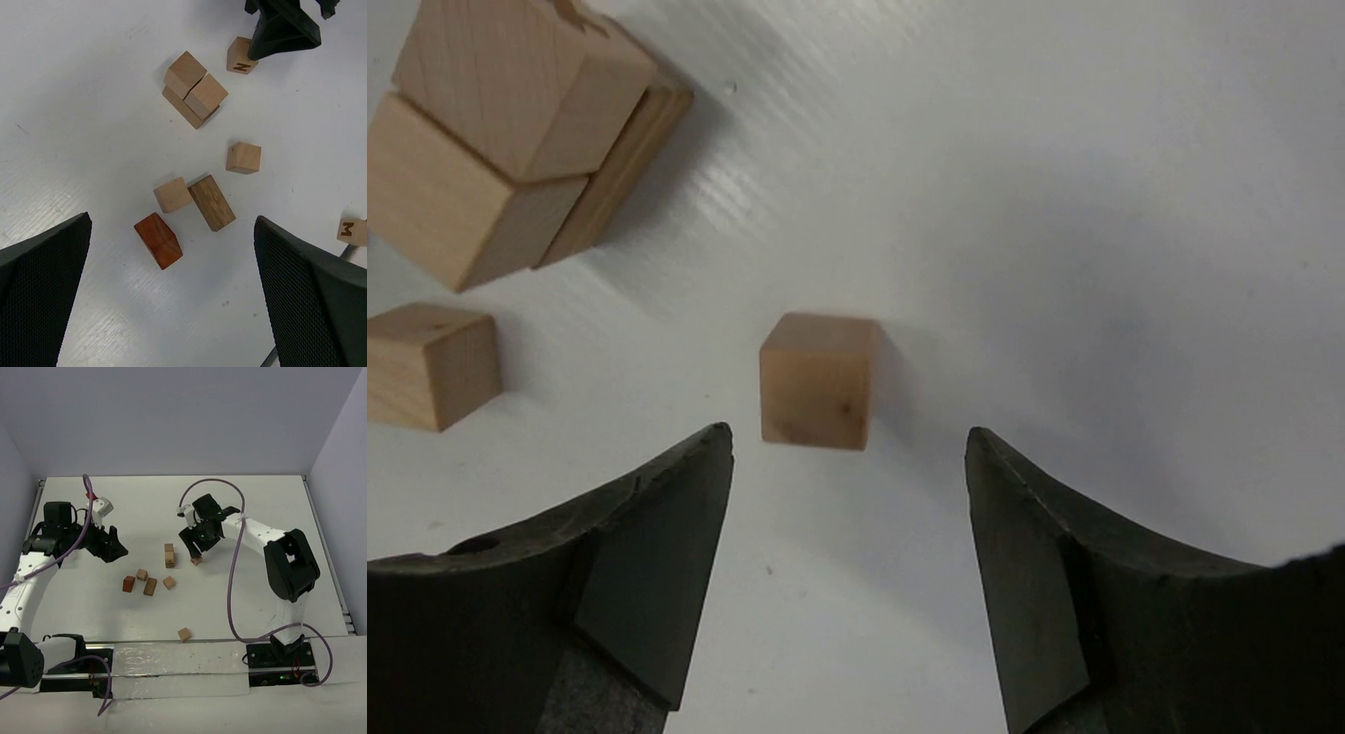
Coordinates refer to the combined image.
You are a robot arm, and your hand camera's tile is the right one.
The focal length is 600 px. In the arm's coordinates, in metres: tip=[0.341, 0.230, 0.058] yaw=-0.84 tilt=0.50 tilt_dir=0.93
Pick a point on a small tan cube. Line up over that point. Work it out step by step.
Small tan cube: at (816, 381)
Spot straight below the gripper: (855, 409)
Error right in the picture ≈ -0.010 m
Error up in the picture ≈ 0.008 m
Picture right, in the arm's axes = (cos(yaw), sin(yaw)) = (cos(-0.84), sin(-0.84)) = (0.667, -0.745)
Picture up, in the arm's axes = (-sin(yaw), cos(yaw)) = (0.745, 0.667)
Move = error right × picture right + error up × picture up = -0.010 × (0.667, -0.745) + 0.008 × (0.745, 0.667) = (-0.001, 0.013) m
New position = tip + move = (0.341, 0.230) + (-0.001, 0.013) = (0.340, 0.243) m
Distance to move = √((-0.001)² + 0.013²) = 0.013 m
Lined up before the move (within 0.02 m)? 0.013 < 0.02, so yes
